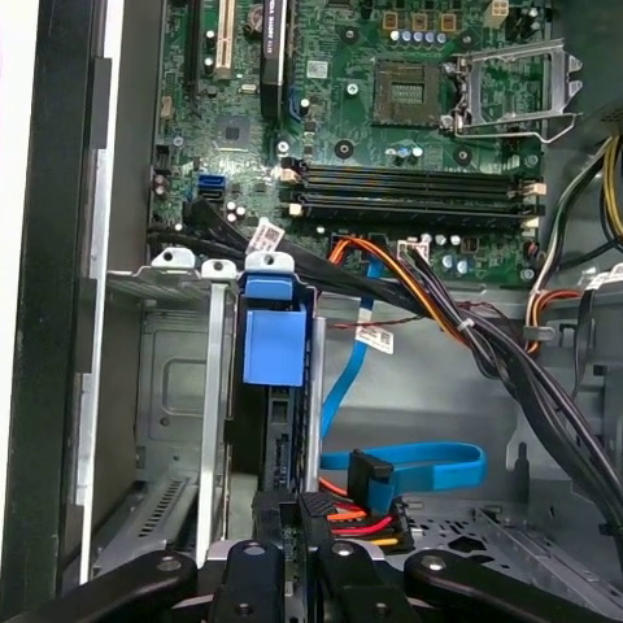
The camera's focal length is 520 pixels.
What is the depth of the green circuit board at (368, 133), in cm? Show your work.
Physical span ≈ 24.5 cm
Edge pixels: (157, 118), (540, 146)
Span in the image = sqrt((540 - 157)^2 + (146 - 118)^2) = 384 px
Depth = focal length * physical span / span in the image = 520 * 24.5 / 384 = 33.2 cm
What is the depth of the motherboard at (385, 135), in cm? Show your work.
Physical span ≈ 24.7 cm
Edge pixels: (157, 124), (543, 144)
Span in the image = sqrt((543 - 157)^2 + (144 - 124)^2) = 387 px
Depth = focal length * physical span / span in the image = 520 * 24.7 / 387 = 33.2 cm
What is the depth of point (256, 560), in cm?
10.5
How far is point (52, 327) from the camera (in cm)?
16.8
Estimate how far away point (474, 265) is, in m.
0.324
